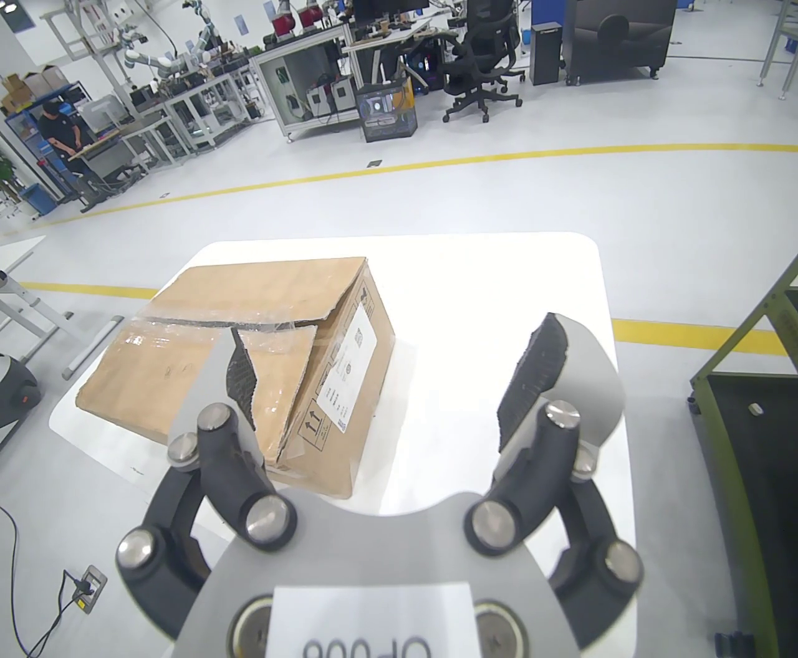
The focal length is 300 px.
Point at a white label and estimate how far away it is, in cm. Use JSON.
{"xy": [341, 384], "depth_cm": 31.8}
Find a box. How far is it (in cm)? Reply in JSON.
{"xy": [314, 325], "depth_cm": 30.6}
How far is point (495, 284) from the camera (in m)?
0.499
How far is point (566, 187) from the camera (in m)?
1.680
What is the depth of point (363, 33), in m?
2.678
